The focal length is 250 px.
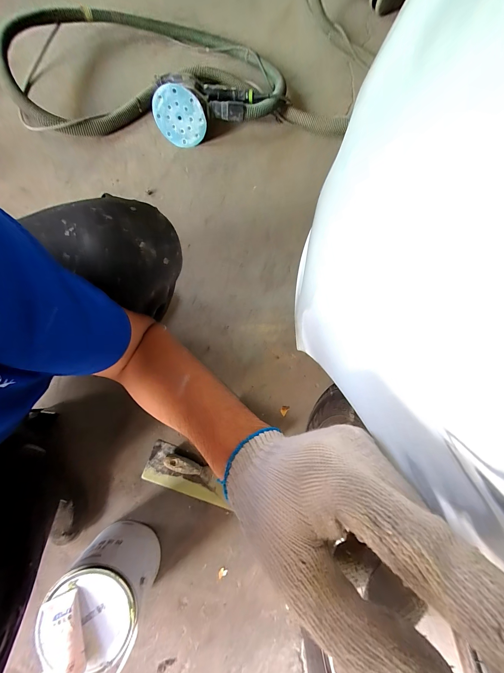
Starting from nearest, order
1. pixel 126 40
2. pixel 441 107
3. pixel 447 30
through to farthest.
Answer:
pixel 447 30 → pixel 441 107 → pixel 126 40

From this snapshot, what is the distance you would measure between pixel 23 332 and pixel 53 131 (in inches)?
35.61

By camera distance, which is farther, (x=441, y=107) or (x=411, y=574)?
(x=441, y=107)

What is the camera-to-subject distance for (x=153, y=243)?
262mm

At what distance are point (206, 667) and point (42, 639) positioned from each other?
35.5 cm

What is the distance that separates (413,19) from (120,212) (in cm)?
28.4

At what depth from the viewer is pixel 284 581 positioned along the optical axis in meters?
0.111

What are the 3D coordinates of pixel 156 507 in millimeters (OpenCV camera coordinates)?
(-224, 402, 585)

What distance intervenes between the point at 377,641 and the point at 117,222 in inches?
12.74

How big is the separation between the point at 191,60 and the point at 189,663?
1.764 meters

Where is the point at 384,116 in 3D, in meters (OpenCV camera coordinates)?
(0.130, -0.215, 0.244)

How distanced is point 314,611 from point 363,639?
0.019 metres

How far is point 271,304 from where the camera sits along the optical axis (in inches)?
27.53

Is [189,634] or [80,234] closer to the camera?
[80,234]

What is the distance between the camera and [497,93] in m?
0.240

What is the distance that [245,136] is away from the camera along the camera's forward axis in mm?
849

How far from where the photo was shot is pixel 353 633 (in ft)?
0.304

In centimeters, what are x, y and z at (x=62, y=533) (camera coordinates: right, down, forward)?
(-40.1, 41.6, 52.5)

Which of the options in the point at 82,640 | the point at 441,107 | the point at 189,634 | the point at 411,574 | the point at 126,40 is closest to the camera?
the point at 411,574

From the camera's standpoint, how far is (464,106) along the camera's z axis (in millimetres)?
250

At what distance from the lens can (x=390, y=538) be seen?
0.281ft

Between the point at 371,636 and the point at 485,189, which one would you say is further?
the point at 485,189

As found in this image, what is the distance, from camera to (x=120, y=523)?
567 mm
